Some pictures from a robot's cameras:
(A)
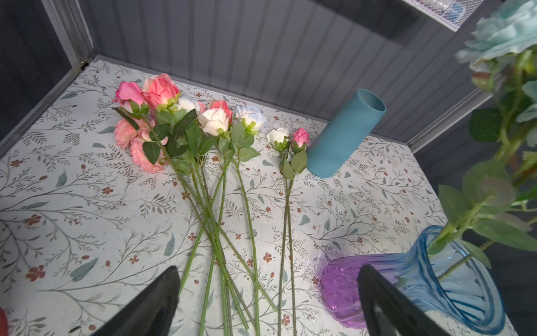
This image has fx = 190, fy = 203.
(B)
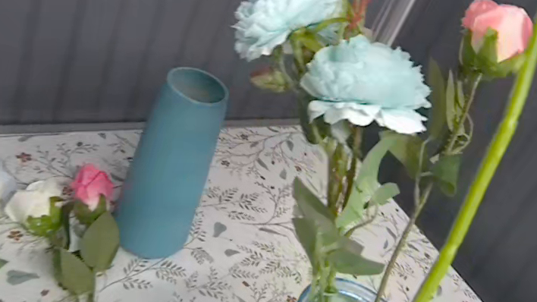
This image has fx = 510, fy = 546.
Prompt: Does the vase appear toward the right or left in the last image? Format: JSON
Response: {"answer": "left"}

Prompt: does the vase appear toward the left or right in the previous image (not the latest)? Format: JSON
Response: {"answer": "right"}

